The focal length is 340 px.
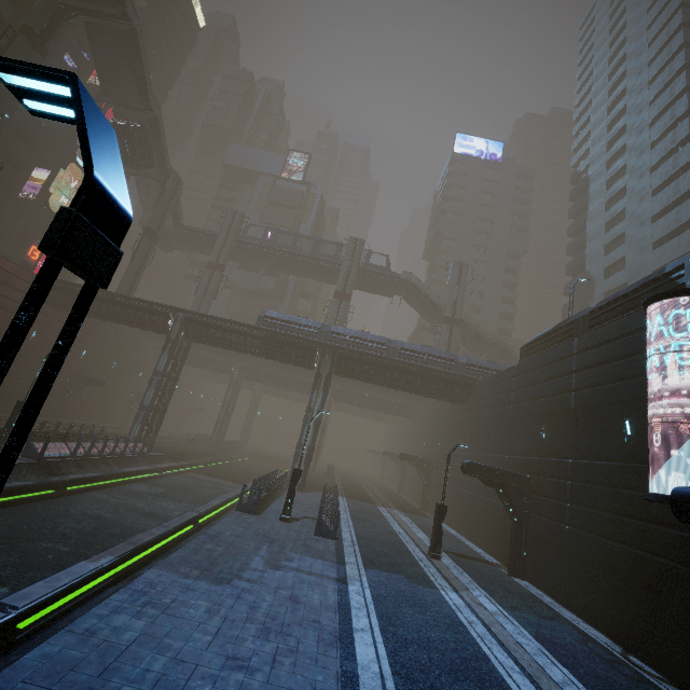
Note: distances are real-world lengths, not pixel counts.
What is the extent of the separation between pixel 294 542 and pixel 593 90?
68.4m

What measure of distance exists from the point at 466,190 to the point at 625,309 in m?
59.3

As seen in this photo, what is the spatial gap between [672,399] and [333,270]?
39059 mm

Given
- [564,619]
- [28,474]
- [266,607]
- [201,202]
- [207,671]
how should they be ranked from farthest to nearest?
[201,202] → [28,474] → [564,619] → [266,607] → [207,671]

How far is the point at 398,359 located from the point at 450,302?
58.7 ft

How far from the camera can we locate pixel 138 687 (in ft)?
17.1

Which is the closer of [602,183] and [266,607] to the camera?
[266,607]

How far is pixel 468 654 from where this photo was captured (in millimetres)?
8531

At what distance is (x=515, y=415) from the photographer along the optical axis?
70.5 ft

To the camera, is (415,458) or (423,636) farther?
(415,458)

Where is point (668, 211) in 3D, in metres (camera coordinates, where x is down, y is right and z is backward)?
(-12.33, 29.99, -31.94)

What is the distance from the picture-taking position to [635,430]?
42.5ft

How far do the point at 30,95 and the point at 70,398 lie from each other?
4529cm

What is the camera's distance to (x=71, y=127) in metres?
42.1

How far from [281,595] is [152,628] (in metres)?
3.53

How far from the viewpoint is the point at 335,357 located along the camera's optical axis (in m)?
33.0

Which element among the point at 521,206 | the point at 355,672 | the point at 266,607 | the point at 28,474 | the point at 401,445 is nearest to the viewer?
the point at 355,672

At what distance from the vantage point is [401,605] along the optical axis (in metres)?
10.5

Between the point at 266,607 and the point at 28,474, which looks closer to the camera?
the point at 266,607

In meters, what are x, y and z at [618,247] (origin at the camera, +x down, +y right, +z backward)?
(-10.41, 29.16, -36.81)

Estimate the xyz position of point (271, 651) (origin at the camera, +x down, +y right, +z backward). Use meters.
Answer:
(6.05, -1.46, -6.80)

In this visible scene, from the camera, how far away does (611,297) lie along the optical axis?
652 inches

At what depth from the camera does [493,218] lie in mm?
64625
